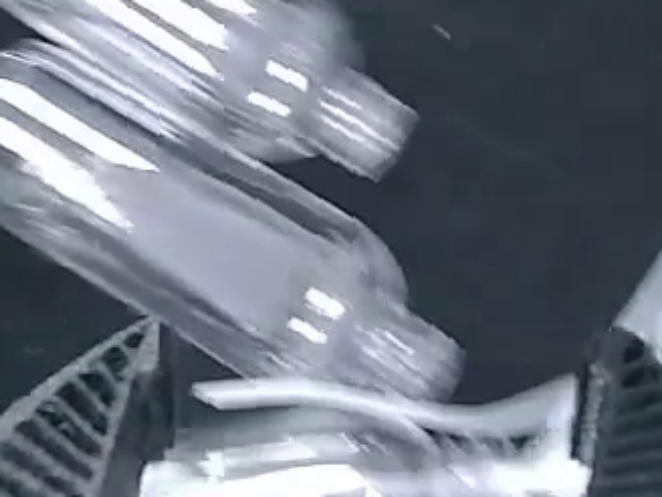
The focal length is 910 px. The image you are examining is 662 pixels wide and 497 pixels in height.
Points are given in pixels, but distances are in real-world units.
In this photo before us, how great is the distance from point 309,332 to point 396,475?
0.037 m

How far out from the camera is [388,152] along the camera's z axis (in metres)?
0.226

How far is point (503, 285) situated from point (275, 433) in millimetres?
64

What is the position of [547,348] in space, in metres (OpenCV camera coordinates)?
(0.050, 0.023, 0.218)

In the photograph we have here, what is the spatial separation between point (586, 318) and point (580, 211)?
0.083 ft

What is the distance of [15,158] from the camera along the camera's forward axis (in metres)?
0.220

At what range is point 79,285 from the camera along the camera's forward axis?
0.724 feet

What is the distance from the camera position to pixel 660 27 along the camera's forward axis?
0.232 meters

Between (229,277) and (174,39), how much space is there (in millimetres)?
63

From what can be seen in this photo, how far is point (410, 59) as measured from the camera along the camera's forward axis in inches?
9.08

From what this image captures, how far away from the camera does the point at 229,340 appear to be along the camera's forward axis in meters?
0.215

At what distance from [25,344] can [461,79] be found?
12.5 centimetres

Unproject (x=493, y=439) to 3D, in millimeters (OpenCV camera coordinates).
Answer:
(37, 43, 214)

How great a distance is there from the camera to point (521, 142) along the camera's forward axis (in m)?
0.227

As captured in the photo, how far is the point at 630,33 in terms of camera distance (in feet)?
0.761

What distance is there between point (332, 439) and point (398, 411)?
0.054 ft

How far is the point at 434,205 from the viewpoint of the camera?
0.224 metres

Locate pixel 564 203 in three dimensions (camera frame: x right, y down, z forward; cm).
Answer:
(5.5, -1.1, 22.4)
